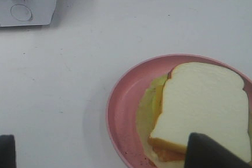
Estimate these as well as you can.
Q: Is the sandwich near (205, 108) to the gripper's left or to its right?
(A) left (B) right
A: (B) right
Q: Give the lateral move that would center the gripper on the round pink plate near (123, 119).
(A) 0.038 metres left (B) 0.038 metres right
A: (B) 0.038 metres right
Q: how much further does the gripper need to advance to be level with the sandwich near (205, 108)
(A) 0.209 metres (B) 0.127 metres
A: (A) 0.209 metres
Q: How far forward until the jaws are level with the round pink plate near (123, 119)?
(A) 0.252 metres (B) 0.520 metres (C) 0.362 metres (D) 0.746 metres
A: (A) 0.252 metres
